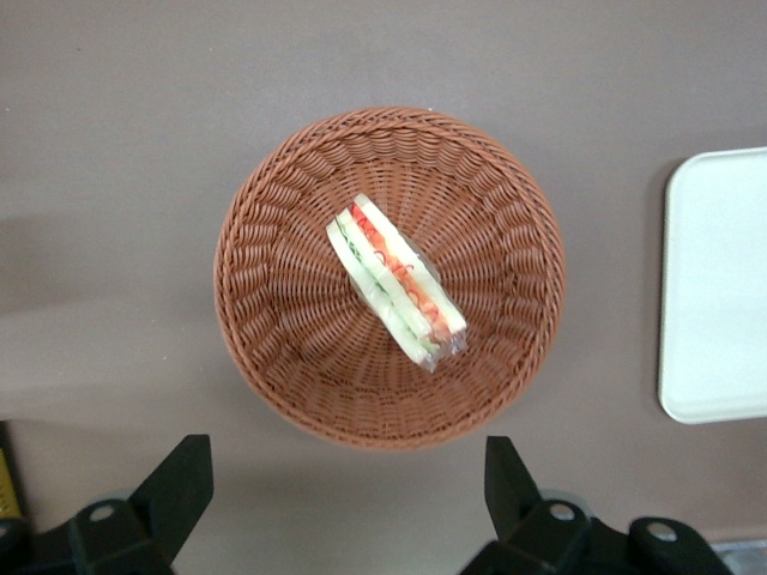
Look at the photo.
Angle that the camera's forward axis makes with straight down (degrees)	12°
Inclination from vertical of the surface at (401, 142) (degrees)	26°
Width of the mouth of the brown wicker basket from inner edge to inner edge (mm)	274 millimetres
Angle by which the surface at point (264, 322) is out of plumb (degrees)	28°
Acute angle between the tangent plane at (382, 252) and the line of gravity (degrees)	44°
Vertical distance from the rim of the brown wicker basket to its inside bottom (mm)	45 millimetres
